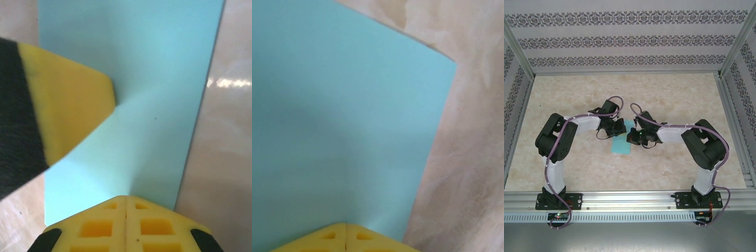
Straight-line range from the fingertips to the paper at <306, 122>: 5 centimetres.
